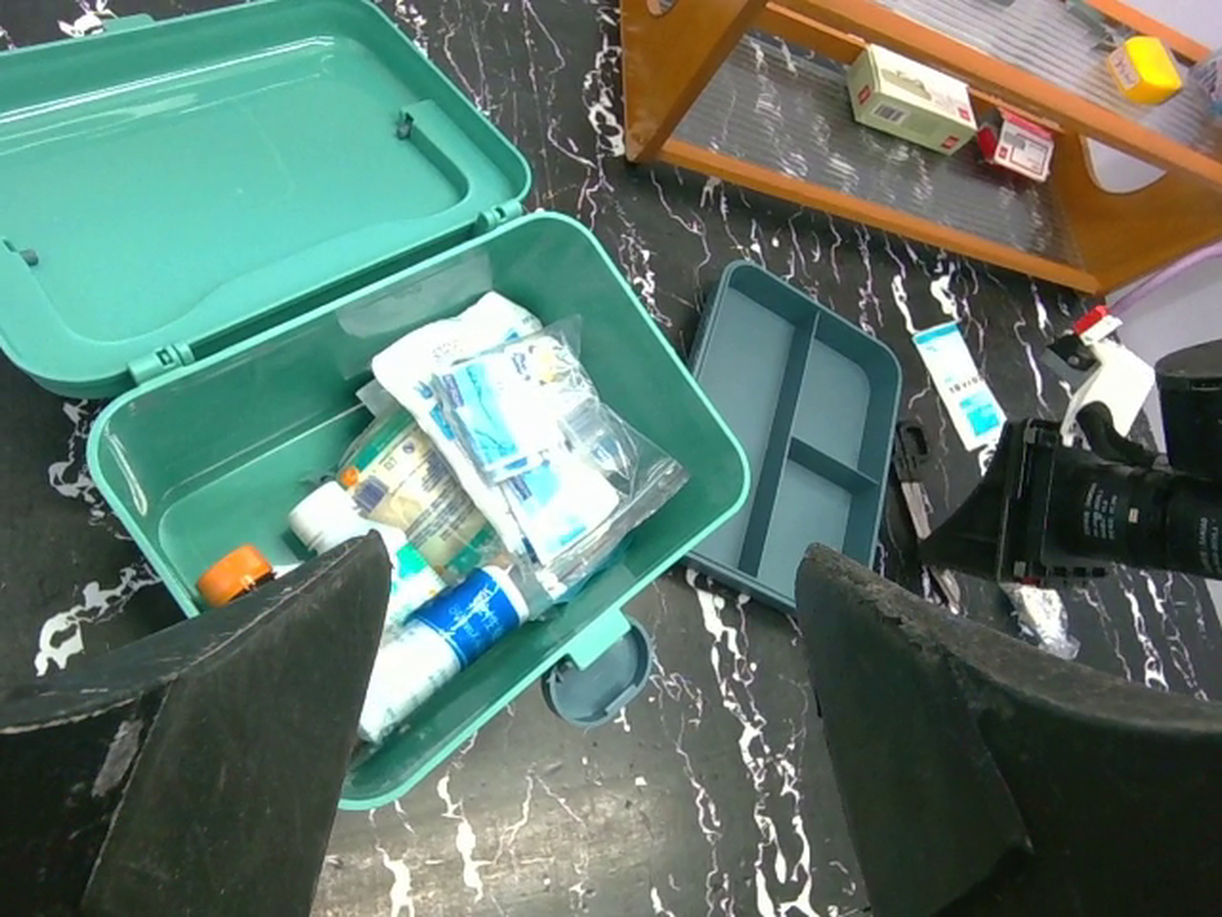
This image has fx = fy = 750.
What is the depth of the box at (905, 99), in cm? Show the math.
Real size: about 12.3 cm
Edges: (849, 75), (975, 129)
Apparent size = sqrt((975 - 849)^2 + (129 - 75)^2) = 137 px
Depth = focal length * real size / apparent size = 750 * 12.3 / 137 = 67.3 cm
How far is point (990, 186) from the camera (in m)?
0.701
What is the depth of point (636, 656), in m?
0.306
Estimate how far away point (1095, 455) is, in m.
0.428
